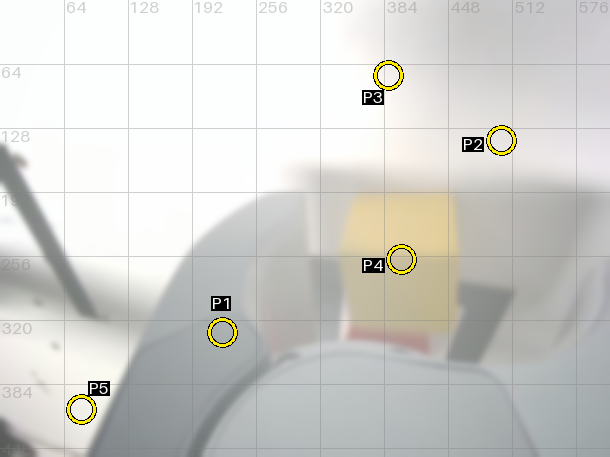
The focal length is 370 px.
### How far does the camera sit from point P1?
7.1 centimeters

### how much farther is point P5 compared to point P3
30.7 centimeters

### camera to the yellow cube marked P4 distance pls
12.1 centimeters

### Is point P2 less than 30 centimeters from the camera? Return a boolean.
true

